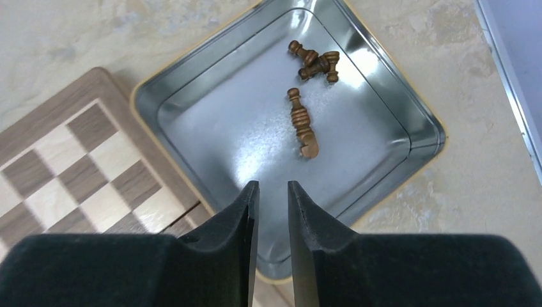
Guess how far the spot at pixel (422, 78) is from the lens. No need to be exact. 0.28m
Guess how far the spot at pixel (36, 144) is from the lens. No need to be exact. 0.22m
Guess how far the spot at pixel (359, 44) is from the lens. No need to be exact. 0.24m
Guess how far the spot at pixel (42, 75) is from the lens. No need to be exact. 0.25m
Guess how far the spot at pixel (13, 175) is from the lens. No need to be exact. 0.22m
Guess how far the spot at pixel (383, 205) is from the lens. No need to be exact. 0.26m
